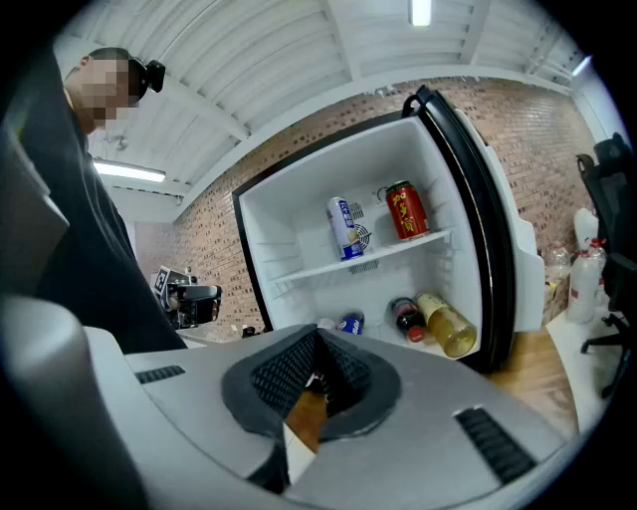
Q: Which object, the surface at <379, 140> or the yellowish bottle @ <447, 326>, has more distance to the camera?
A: surface at <379, 140>
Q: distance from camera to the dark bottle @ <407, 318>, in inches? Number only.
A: 12.5
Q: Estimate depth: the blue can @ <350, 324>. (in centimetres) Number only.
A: 37.8
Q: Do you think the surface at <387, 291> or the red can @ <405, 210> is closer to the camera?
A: red can @ <405, 210>
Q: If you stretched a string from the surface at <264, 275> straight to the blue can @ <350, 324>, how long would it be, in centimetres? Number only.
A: 25.9
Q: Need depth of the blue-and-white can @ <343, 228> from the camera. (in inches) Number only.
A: 13.6
